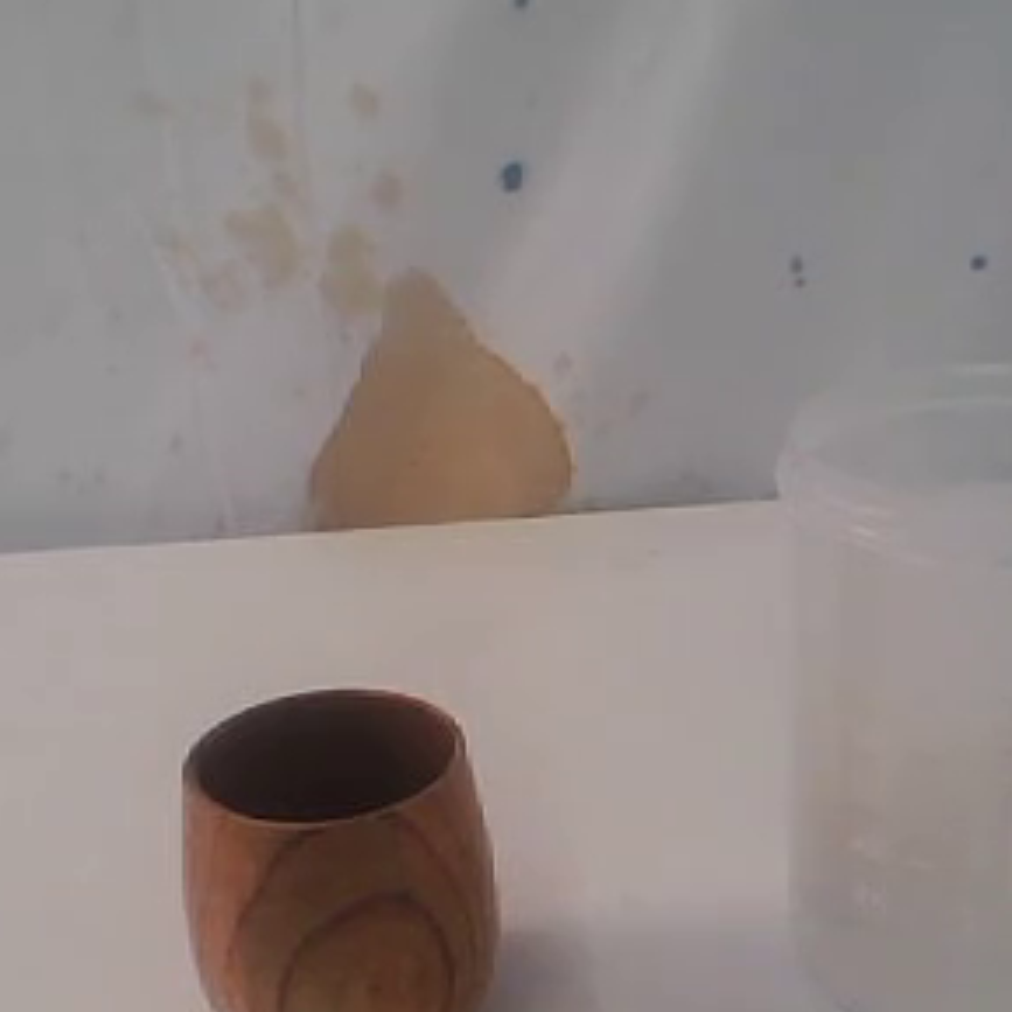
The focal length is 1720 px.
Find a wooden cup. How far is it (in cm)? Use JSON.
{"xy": [334, 824], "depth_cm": 36.9}
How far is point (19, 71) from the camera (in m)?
0.650
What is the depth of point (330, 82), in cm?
65.5
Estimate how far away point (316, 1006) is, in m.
0.386
